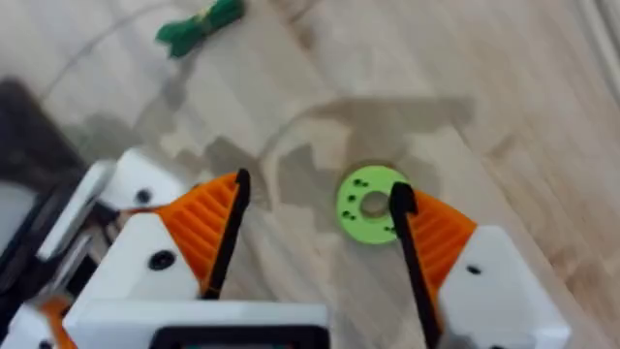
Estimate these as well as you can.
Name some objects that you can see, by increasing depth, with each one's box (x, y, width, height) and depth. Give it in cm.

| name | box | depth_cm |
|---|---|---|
| green wire bundle | [156, 0, 89, 58] | 37.3 |
| green plastic ring | [336, 165, 72, 79] | 39.7 |

